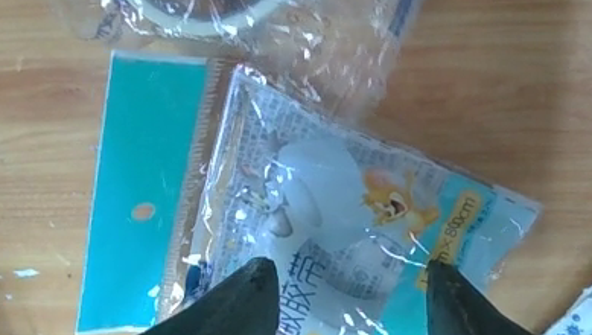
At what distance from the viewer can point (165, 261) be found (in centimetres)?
17.0

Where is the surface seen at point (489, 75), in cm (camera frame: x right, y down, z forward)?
(4.1, -1.9, 13.5)

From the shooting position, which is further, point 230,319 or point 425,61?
point 425,61

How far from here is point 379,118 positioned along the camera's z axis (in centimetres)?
14.7

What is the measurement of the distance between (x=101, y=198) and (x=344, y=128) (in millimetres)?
62

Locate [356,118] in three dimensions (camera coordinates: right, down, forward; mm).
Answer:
(14, -11, 147)

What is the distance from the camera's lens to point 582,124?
0.437 ft

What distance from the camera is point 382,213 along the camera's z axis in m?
0.147

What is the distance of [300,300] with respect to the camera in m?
0.161

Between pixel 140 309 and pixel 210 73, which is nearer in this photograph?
pixel 210 73

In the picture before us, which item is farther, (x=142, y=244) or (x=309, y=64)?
(x=142, y=244)

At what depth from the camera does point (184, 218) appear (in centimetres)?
16.4

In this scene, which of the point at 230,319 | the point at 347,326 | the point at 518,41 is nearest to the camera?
the point at 230,319

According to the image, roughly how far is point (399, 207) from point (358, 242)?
0.043ft

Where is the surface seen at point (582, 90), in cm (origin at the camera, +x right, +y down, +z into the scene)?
(6.0, -1.6, 13.0)

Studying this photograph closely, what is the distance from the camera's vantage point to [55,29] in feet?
0.533

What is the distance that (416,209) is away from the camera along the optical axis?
0.477ft

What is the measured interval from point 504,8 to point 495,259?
0.190 feet

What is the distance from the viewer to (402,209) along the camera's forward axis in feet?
0.479

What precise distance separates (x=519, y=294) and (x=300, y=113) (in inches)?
2.77

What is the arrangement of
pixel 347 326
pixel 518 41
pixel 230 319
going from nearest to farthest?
pixel 230 319
pixel 518 41
pixel 347 326

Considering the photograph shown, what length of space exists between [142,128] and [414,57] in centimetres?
6.4

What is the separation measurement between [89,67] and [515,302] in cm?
11.9
